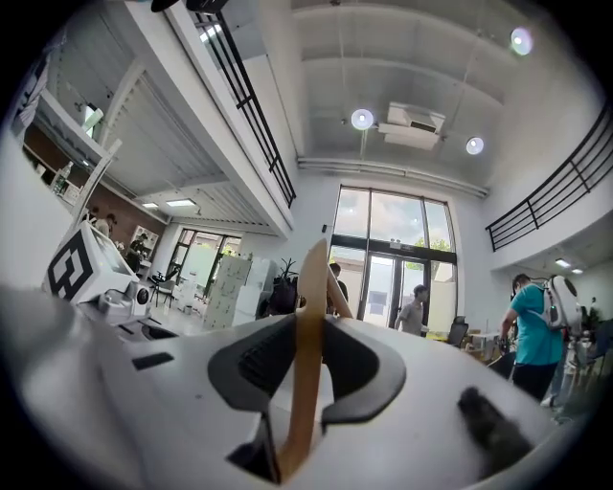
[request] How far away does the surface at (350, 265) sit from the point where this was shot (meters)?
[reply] 3.560 m
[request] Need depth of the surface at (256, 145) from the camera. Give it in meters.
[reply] 1.800 m
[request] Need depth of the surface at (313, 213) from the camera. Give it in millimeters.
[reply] 3886 mm
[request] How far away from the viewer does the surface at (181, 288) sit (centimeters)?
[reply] 337.2 cm
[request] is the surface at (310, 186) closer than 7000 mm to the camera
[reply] yes
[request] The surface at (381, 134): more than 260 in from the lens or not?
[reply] no
